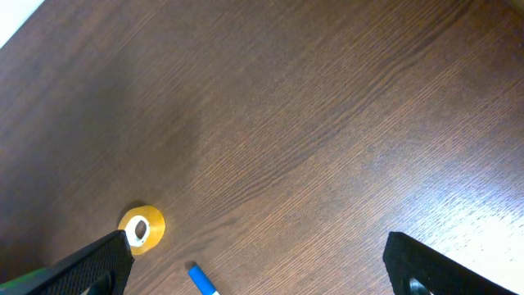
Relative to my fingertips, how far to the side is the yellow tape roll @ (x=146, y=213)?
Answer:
0.139m left
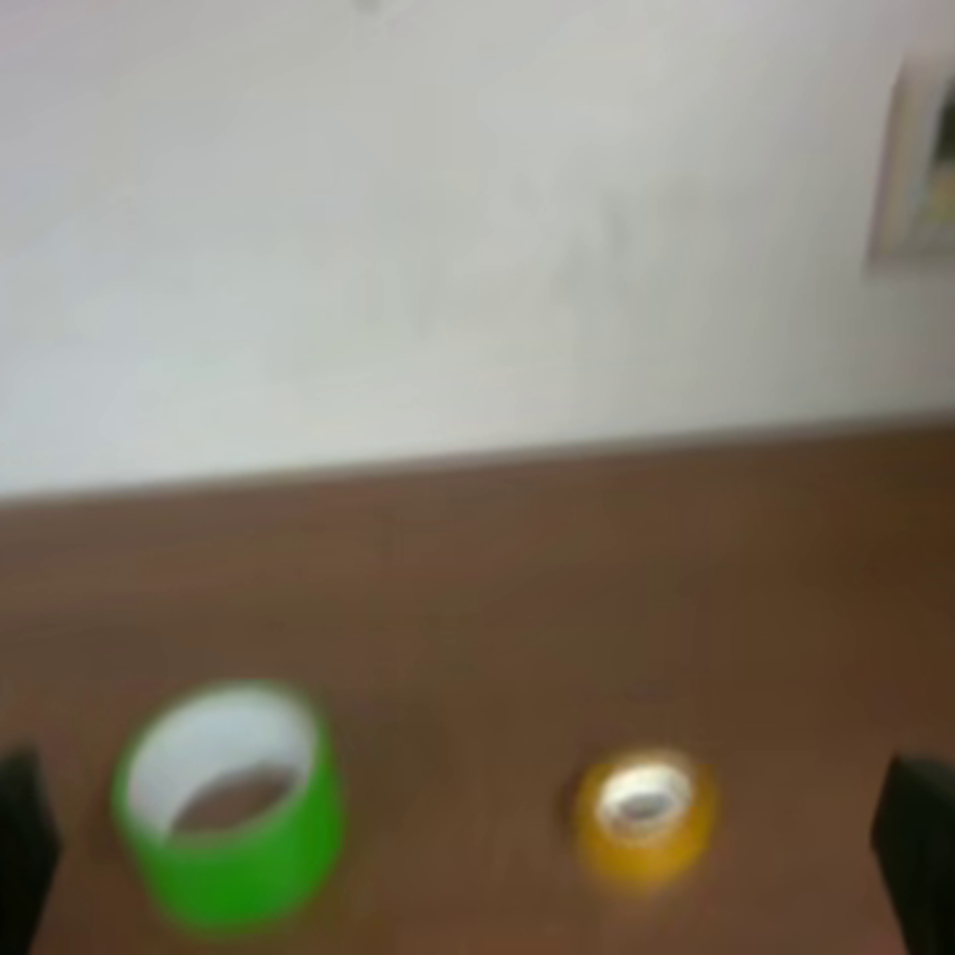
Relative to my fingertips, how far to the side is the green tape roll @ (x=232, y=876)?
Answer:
0.095m left
